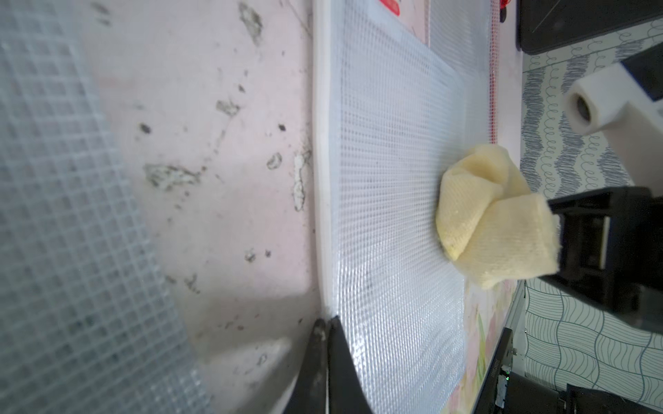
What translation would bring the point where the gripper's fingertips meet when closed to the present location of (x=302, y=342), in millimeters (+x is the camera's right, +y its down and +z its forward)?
(-10, 0, -7)

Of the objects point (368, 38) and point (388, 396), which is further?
point (388, 396)

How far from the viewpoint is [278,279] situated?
8.0 centimetres

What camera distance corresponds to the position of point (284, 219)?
0.08 meters

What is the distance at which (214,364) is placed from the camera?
0.218ft

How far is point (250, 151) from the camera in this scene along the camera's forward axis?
0.232ft

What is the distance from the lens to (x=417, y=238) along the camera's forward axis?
0.14 m

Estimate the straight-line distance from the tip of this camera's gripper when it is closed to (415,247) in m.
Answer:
0.08

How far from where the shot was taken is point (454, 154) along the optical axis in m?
0.18

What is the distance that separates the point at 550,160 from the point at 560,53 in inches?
7.21

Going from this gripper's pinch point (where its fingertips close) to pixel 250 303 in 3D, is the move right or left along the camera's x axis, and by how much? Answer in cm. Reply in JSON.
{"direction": "left", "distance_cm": 2.4}

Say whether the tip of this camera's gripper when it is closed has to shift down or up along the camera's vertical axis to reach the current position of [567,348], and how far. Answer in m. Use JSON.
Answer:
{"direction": "down", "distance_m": 0.240}

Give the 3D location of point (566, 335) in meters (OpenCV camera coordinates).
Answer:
(0.504, 0.264, 0.488)

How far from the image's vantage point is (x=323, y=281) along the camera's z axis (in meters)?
0.09

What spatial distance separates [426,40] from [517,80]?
14.23 inches

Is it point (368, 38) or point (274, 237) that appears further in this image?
point (368, 38)

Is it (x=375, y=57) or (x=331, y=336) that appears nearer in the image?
(x=331, y=336)

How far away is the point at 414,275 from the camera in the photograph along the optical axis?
144 mm

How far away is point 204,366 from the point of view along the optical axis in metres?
0.07

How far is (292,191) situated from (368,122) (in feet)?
0.16

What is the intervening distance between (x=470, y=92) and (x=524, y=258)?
14.0 cm

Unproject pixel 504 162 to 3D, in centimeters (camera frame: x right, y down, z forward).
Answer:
(12.2, -2.6, 15.9)

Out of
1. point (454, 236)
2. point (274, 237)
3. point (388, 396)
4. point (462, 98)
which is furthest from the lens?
point (462, 98)

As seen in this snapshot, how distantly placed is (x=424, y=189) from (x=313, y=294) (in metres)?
0.10

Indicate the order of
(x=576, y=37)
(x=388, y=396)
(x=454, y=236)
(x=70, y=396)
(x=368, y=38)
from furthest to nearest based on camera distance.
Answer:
(x=576, y=37), (x=454, y=236), (x=388, y=396), (x=368, y=38), (x=70, y=396)

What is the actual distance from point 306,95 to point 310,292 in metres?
0.07

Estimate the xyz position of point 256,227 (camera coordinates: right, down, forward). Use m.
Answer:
(-0.022, 0.008, 0.073)
